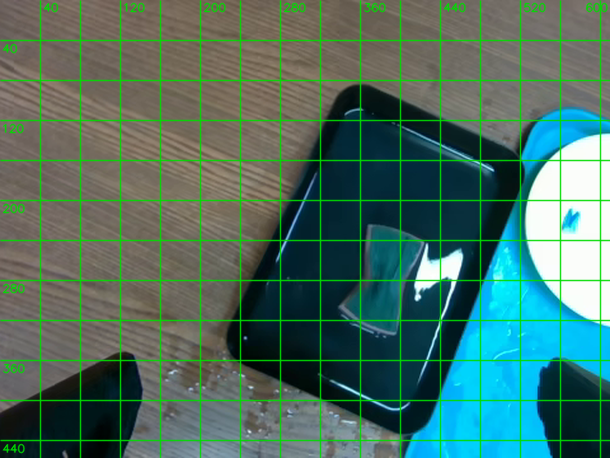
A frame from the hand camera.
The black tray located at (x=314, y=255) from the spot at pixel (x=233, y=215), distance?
Close to 8.7 cm.
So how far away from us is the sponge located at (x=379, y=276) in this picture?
Its depth is about 38.7 cm.
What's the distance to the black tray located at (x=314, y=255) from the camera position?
It's roughly 39.3 cm from the lens.
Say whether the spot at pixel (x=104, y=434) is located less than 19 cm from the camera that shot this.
Yes
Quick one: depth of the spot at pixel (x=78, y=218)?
The depth is 41.2 cm.
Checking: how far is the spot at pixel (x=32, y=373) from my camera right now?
39.4 cm, roughly.
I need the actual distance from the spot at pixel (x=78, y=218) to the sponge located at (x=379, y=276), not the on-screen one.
It's about 29.2 cm.
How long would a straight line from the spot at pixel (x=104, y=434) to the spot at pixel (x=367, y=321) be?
Estimated: 31.6 cm.
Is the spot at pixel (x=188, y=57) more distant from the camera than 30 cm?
Yes
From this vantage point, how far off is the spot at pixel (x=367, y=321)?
Maybe 38.3 cm.
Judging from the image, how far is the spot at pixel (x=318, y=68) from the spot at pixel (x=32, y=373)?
The distance is about 39.5 cm.
